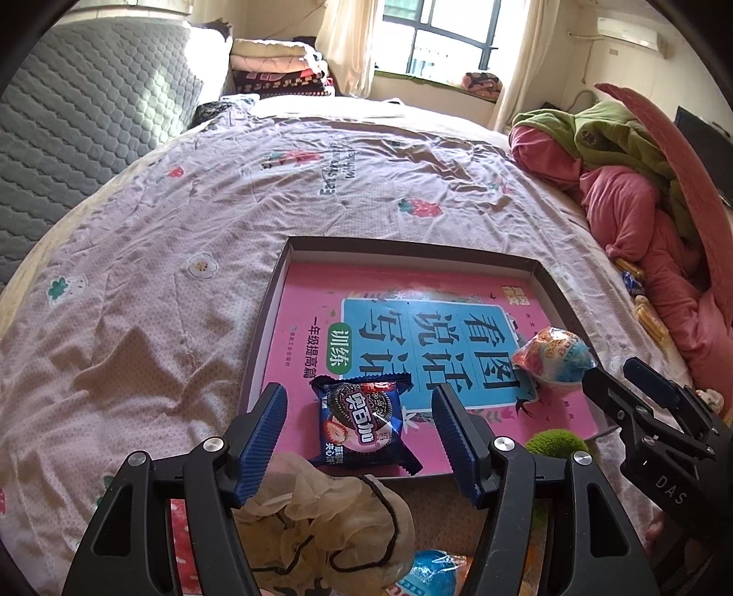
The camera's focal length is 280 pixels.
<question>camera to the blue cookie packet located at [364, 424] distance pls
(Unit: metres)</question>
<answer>0.154</answer>
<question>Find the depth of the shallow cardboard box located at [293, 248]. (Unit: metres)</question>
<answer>0.281</answer>
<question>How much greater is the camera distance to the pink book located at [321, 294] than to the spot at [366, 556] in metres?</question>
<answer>0.183</answer>
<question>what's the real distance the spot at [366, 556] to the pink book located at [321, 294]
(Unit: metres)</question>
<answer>0.219</answer>
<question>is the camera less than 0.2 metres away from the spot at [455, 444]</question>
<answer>yes</answer>
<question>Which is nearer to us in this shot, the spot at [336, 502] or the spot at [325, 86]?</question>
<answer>spot at [336, 502]</answer>
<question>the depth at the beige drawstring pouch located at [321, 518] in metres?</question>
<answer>0.091</answer>
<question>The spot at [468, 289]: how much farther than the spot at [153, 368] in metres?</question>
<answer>0.106</answer>
